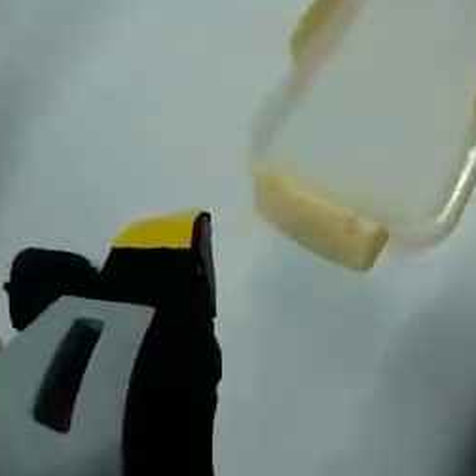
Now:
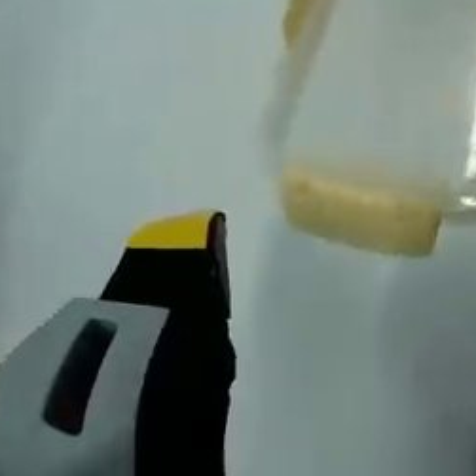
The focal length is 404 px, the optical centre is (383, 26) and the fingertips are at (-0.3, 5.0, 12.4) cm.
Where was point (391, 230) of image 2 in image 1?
[341, 240]
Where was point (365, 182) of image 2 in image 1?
[330, 192]
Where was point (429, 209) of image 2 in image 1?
[378, 226]
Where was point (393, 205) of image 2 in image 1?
[348, 217]
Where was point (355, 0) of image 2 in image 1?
[365, 29]
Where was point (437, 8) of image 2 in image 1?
[435, 50]
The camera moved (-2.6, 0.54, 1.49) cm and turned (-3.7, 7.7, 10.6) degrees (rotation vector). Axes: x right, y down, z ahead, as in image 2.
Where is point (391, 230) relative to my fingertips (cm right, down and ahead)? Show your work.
In image 1: (341, 240)
Lens distortion: significant, but it mostly cancels in the depth
With the camera's turn undone = (341, 240) rotated by (3.7, -7.7, -10.6) degrees = (325, 220)
Shift in x = 325 - 391 = -66 px
Pixels from centre = 325 - 383 = -58 px
Depth = (focal length × move right - pixels from centre × move ahead) / shift = (404 × (-2.6) - (-58) × 1.49) / (-66) = (-1050.4 - (-86.42)) / (-66) = -963.98 / (-66) = 14.6 cm
Right of the camera ≈ 0.3 cm
Down from the camera ≈ 8.1 cm
From the fingertips = (right, down, depth) - fingertips = (0.3, 8.1, 14.6) - (-0.3, 5.0, 12.4) = (0.6, 3.1, 2.2) cm
Between the fingers? no
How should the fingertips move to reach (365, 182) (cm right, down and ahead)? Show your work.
In image 1: (330, 192)
Lens distortion: significant, but it mostly cancels in the depth
With the camera's turn undone = (330, 192) rotated by (3.7, -7.7, -10.6) degrees = (305, 177)
Shift in x = 305 - 365 = -60 px
Pixels from centre = 305 - 383 = -78 px
Depth = (focal length × move right - pixels from centre × move ahead) / shift = (404 × (-2.6) - (-78) × 1.49) / (-60) = (-1050.4 - (-116.22)) / (-60) = -934.18 / (-60) = 15.6 cm
Right of the camera ≈ -0.7 cm
Down from the camera ≈ 6.4 cm
From the fingertips = (right, down, depth) - fingertips = (-0.7, 6.4, 15.6) - (-0.3, 5.0, 12.4) = (-0.4, 1.4, 3.2) cm
Between the fingers? no
